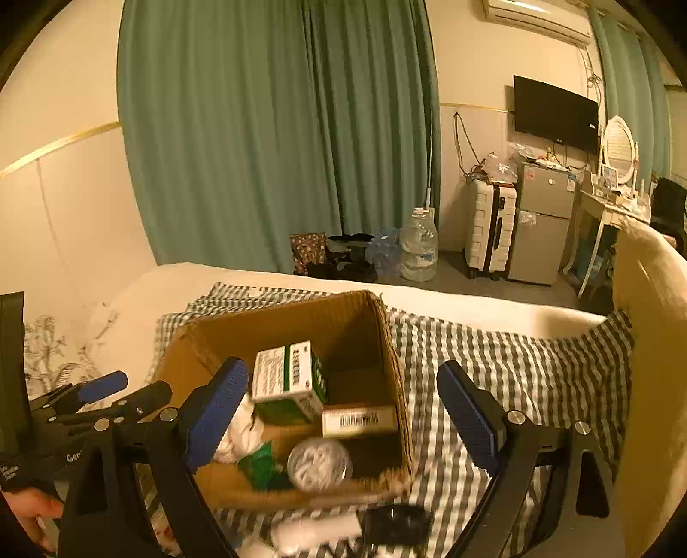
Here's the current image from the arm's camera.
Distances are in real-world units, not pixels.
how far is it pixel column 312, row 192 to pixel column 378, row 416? ~196.4 centimetres.
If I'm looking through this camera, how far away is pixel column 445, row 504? ~21.5 centimetres.
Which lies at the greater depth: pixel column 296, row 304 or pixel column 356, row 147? Pixel column 356, row 147.
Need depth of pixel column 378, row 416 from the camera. ~23.1 centimetres.
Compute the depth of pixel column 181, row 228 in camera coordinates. ~92.1 centimetres.
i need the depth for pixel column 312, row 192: ~197.1 centimetres.
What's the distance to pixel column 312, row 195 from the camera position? ~197.7 centimetres.
